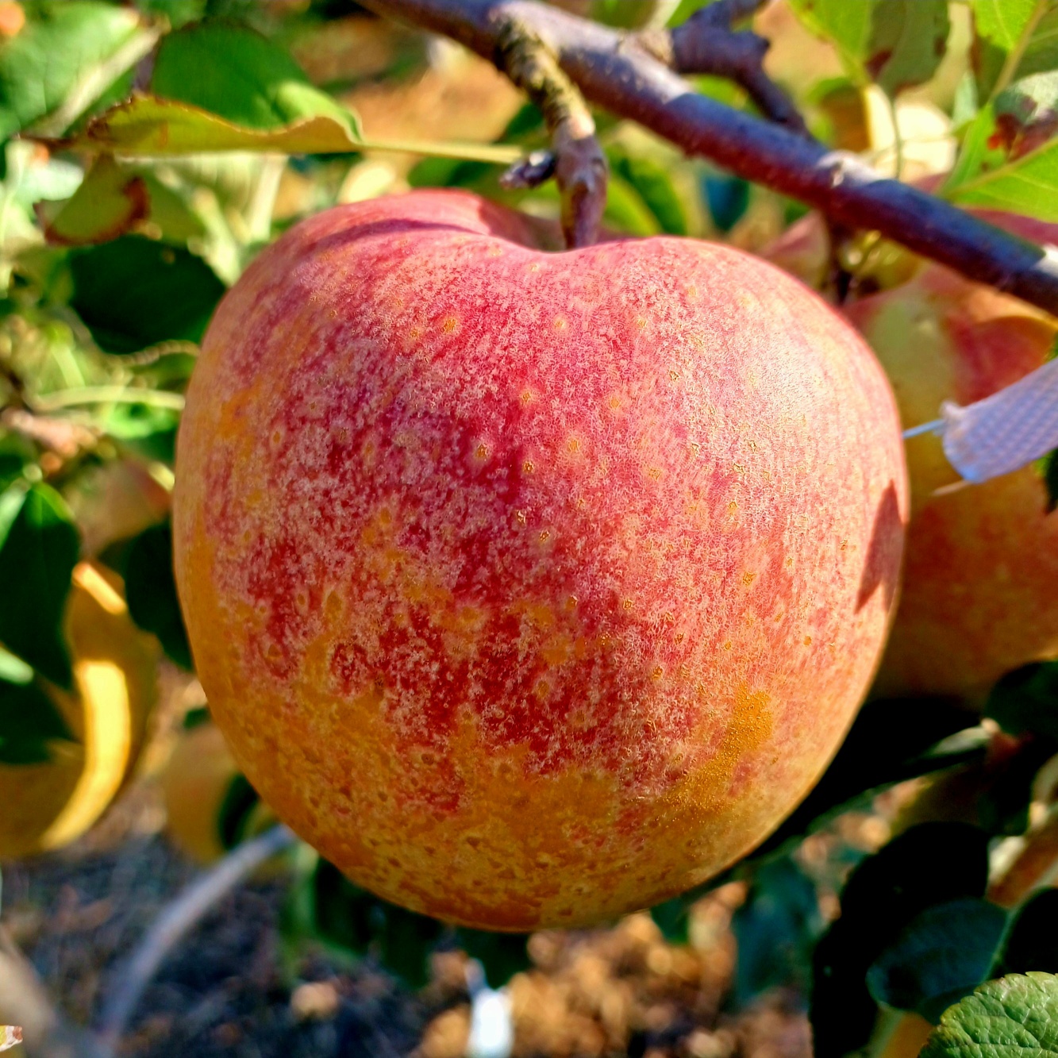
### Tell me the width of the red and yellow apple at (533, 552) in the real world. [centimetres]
Looks like 8.2 cm.

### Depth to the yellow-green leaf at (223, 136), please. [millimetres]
I'd say 190 mm.

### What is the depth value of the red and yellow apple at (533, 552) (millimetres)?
About 172 mm.

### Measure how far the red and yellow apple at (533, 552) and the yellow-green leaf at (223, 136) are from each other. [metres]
About 0.065 m.

